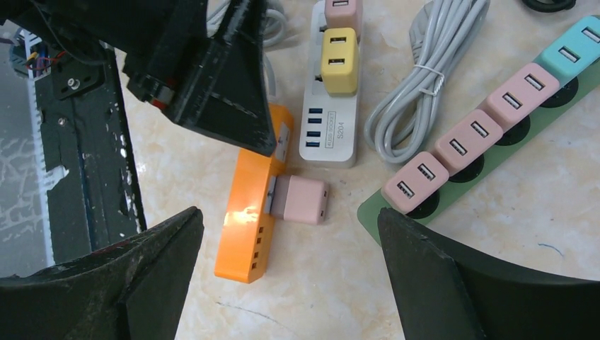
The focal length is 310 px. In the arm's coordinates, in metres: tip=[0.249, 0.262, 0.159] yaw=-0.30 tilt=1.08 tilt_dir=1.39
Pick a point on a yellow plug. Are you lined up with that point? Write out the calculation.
Yellow plug: pixel (340, 45)
Where the gripper would land if it went straight down: (328, 224)
Error right in the image ≈ 0.022 m
Error up in the image ≈ 0.132 m
Image right, in the arm's axes = (cos(yaw), sin(yaw)) = (cos(-0.30), sin(-0.30)) = (0.955, -0.296)
Image up, in the arm's axes = (-sin(yaw), cos(yaw)) = (0.296, 0.955)
Move = error right · image right + error up · image up = 0.022 · (0.955, -0.296) + 0.132 · (0.296, 0.955) = (0.060, 0.120) m
Target = tip + move = (0.249, 0.262) + (0.060, 0.120) = (0.309, 0.382) m
Distance to move = √(0.060² + 0.120²) = 0.134 m
Lined up (within 0.02 m)? 0.134 ≥ 0.02, so no
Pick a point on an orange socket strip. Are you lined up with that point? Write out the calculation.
Orange socket strip: pixel (246, 235)
Where the gripper would land if it went straight down: (328, 224)
Error right in the image ≈ -0.063 m
Error up in the image ≈ -0.010 m
Image right, in the arm's axes = (cos(yaw), sin(yaw)) = (cos(-0.30), sin(-0.30)) = (0.955, -0.296)
Image up, in the arm's axes = (-sin(yaw), cos(yaw)) = (0.296, 0.955)
Move = error right · image right + error up · image up = -0.063 · (0.955, -0.296) + (-0.010) · (0.296, 0.955) = (-0.063, 0.009) m
Target = tip + move = (0.249, 0.262) + (-0.063, 0.009) = (0.186, 0.271) m
Distance to move = √((-0.063)² + 0.009²) = 0.064 m
Lined up (within 0.02 m)? 0.064 ≥ 0.02, so no
